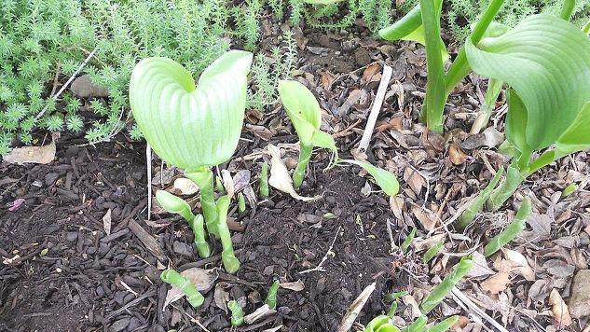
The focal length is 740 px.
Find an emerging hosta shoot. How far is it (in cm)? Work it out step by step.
Location: (305, 124)
Opposite edges: (295, 80), (302, 184)
Size in pixels = √((302 − 295)² + (184 − 80)²) = 104 px
True size ≈ 10.8 cm
Depth = focal length × true size / size in pixels = 740 × 10.8 / 104 = 76.8 cm
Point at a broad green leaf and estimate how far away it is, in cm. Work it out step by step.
Location: (542, 72)
Opposite edges: (504, 33), (580, 109)
Size in pixels = √((580 − 504)² + (109 − 33)²) = 107 px
True size ≈ 10.6 cm
Depth = focal length × true size / size in pixels = 740 × 10.6 / 107 = 73.3 cm
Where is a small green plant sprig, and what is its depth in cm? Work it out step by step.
Location: (195, 132)
Opposite edges: (178, 63), (228, 272)
Size in pixels = √((228 − 178)² + (272 − 63)²) = 215 px
True size ≈ 19.2 cm
Depth = focal length × true size / size in pixels = 740 × 19.2 / 215 = 66.1 cm
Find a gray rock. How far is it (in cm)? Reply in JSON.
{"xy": [586, 293], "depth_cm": 89.7}
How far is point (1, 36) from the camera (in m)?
0.86
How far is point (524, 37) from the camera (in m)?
0.76
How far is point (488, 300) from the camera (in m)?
0.89
